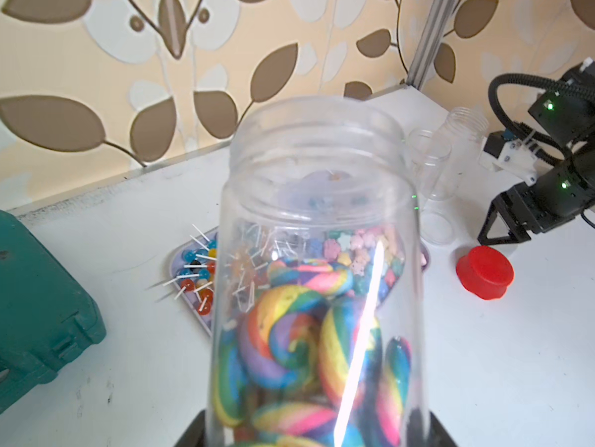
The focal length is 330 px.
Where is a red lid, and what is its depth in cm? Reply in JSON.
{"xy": [484, 269], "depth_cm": 45.2}
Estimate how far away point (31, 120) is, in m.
0.399
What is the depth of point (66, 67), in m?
0.390
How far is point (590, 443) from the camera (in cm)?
36.4
